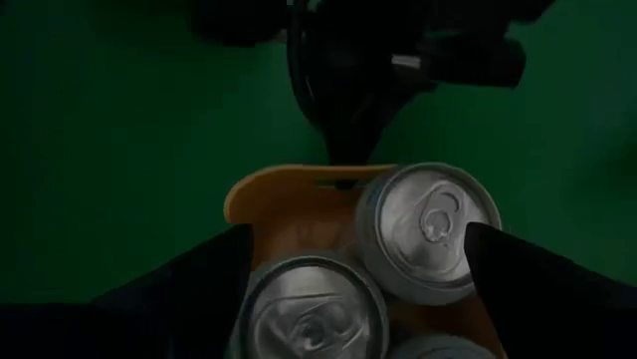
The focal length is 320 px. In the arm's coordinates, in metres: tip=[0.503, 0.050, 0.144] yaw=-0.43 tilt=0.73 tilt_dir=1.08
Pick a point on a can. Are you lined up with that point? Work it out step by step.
Can: at (313, 315)
Going straight down, the gripper lands at: (339, 250)
Error right in the picture ≈ -0.011 m
Error up in the picture ≈ -0.026 m
Picture right, in the arm's axes = (cos(yaw), sin(yaw)) = (cos(-0.43), sin(-0.43)) = (0.909, -0.417)
Picture up, in the arm's axes = (-sin(yaw), cos(yaw)) = (0.417, 0.909)
Move = error right × picture right + error up × picture up = -0.011 × (0.909, -0.417) + (-0.026) × (0.417, 0.909) = (-0.021, -0.019) m
Goal = tip + move = (0.503, 0.050) + (-0.021, -0.019) = (0.482, 0.031) m
Distance to move = √((-0.021)² + (-0.019)²) = 0.028 m
Lined up (within 0.02 m)? 0.028 ≥ 0.02, so no
